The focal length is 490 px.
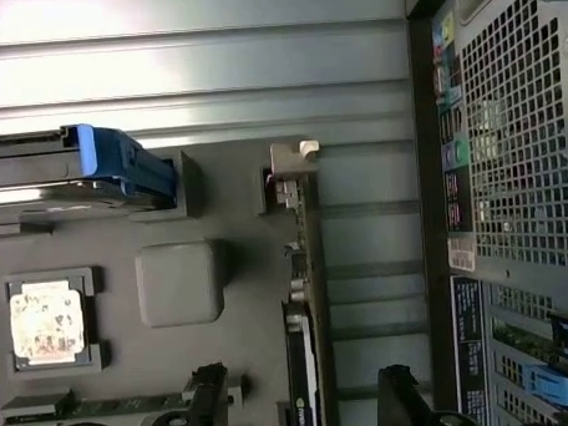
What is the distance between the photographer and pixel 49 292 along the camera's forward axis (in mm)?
293

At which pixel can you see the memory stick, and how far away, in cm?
(112, 402), 29.8 cm

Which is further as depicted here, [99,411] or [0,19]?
[0,19]

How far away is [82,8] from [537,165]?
284mm

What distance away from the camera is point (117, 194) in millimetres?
189

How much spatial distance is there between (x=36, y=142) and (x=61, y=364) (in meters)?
0.184

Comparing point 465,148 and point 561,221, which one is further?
point 465,148

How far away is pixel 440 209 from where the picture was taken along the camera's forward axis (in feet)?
0.997

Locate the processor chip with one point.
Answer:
(47, 324)

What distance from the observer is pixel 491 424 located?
29.9cm

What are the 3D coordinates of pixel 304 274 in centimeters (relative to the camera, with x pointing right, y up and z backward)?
(1.0, -3.0, -24.0)

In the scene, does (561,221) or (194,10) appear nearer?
(561,221)

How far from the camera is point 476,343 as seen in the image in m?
0.302

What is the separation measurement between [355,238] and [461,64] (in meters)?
0.120

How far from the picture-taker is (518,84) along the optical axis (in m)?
0.210

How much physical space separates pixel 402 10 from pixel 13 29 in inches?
9.94

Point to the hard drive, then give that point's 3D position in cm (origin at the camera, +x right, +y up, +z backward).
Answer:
[20,171], at (-8.8, 1.4, -16.2)

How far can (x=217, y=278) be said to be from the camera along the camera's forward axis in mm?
175

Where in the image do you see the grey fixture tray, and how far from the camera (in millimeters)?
(239, 339), 310 millimeters

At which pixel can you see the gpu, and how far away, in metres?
[305,339], 0.235 metres

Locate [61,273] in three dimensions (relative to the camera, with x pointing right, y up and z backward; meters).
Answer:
(-0.136, -0.037, -0.297)

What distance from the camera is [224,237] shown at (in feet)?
1.021
